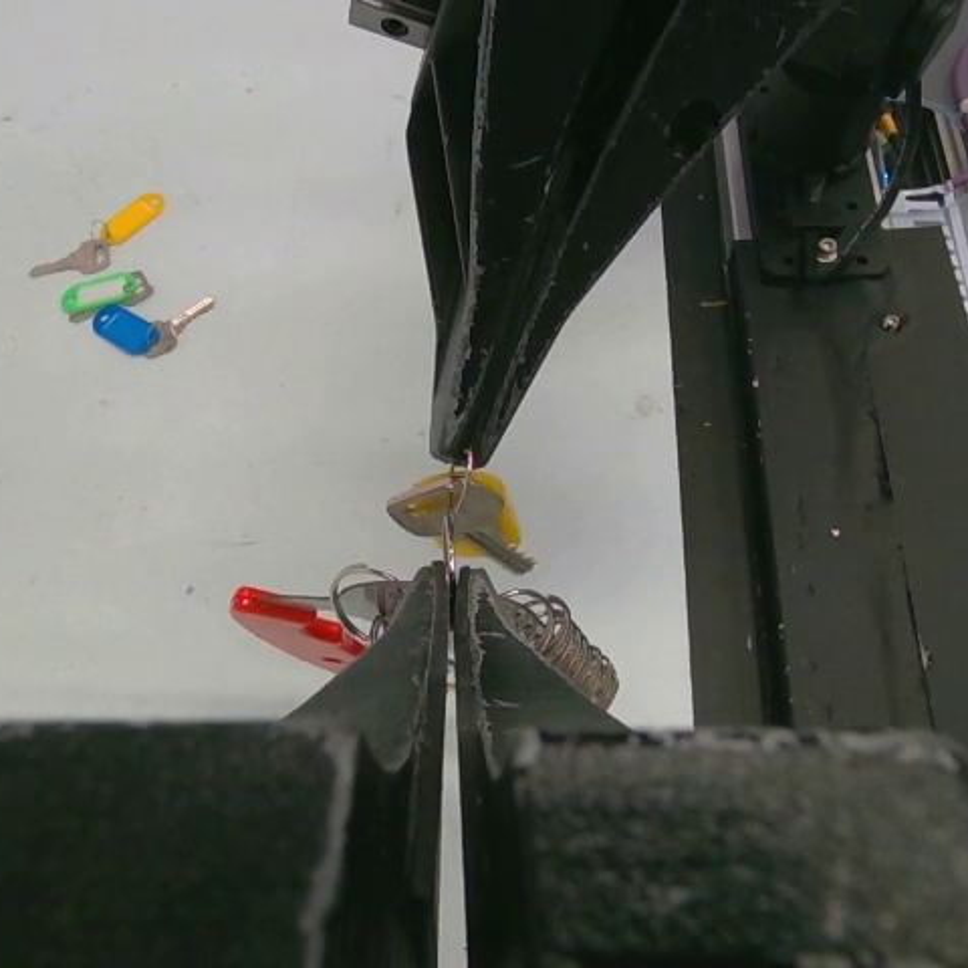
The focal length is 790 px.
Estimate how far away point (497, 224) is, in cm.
13.8
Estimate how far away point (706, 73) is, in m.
0.120
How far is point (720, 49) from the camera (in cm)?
11.8
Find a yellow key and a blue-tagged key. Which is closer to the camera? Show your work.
Yellow key: pixel (146, 206), depth ≈ 52.0 cm
Blue-tagged key: pixel (142, 337), depth ≈ 46.8 cm
Depths: 46.8 < 52.0
Closer: blue-tagged key
